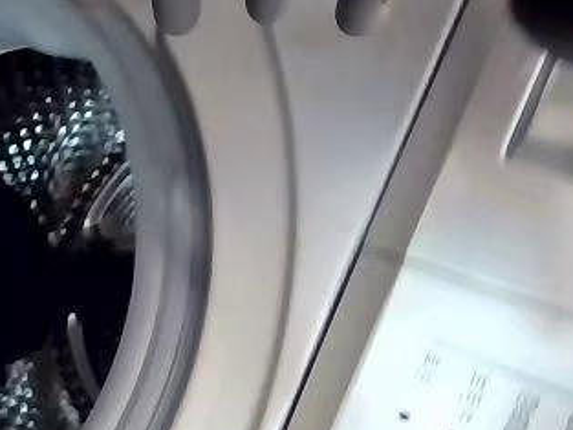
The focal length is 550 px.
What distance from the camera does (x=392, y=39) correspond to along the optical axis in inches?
7.46

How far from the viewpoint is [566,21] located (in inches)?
2.55

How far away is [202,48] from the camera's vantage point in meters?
0.220

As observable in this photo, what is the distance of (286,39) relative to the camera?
20.6 centimetres

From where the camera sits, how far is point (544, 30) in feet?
0.221

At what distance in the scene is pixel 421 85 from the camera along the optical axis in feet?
0.595

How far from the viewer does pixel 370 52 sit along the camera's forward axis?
7.55 inches
